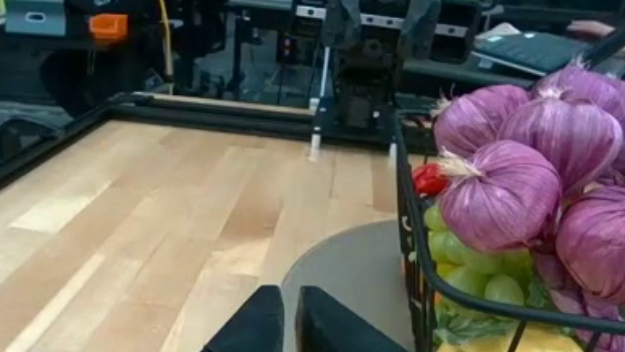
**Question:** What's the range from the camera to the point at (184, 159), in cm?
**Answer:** Depth: 69.8cm.

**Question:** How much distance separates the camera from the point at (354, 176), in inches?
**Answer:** That's 27.8in.

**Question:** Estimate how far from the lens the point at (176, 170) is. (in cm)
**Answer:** 65.7cm from the camera.

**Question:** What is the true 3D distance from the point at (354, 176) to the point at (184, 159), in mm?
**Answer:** Close to 228mm.

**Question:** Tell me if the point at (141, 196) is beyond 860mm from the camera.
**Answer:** No

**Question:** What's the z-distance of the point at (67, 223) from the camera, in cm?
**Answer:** Somewhere near 49.4cm.

